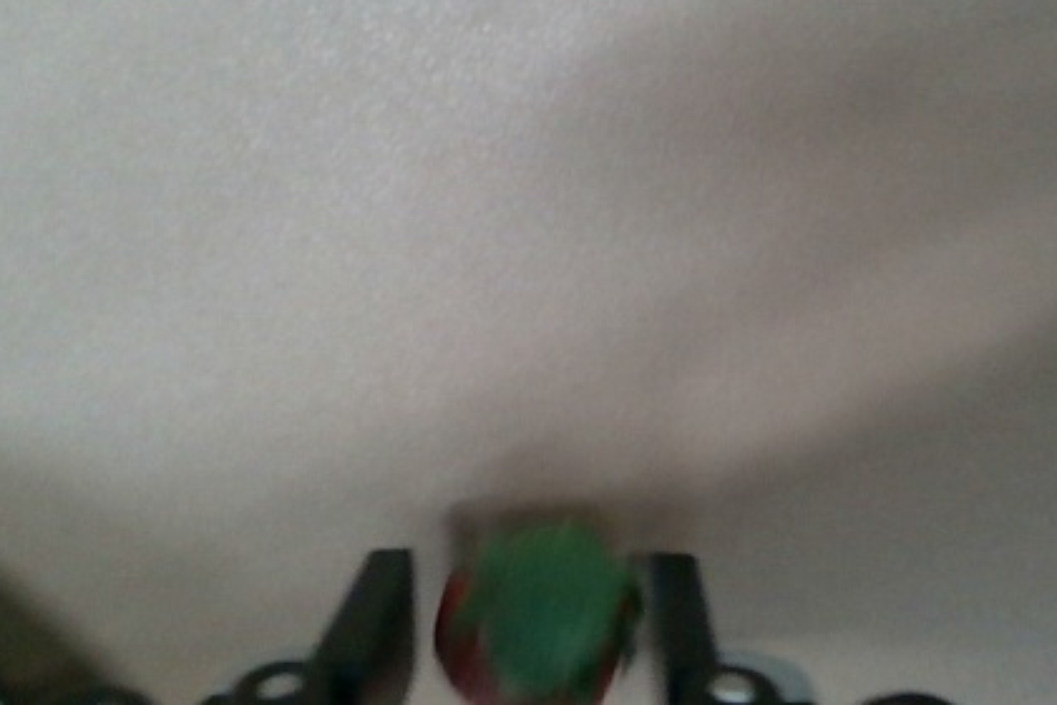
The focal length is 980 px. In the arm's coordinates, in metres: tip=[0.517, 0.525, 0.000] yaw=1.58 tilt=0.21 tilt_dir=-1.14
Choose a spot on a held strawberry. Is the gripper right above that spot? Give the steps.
Held strawberry: at (539, 640)
Spot straight below the gripper: (536, 607)
Error right in the image ≈ 0.006 m
Error up in the image ≈ 0.007 m (measured in the arm's xy plane; from this camera angle, the point appears below the landing spot)
Image right, in the arm's axes = (cos(yaw), sin(yaw)) = (cos(1.58), sin(1.58)) = (-0.009, 1.000)
Image up, in the arm's axes = (-sin(yaw), cos(yaw)) = (-1.000, -0.009)
Move = error right × image right + error up × image up = 0.006 × (-0.009, 1.000) + 0.007 × (-1.000, -0.009) = (-0.007, 0.006) m
Target = tip + move = (0.517, 0.525) + (-0.007, 0.006) = (0.510, 0.531) m
Distance to move = √((-0.007)² + 0.006²) = 0.009 m
Lined up (within 0.02 m)? 0.009 < 0.02, so yes
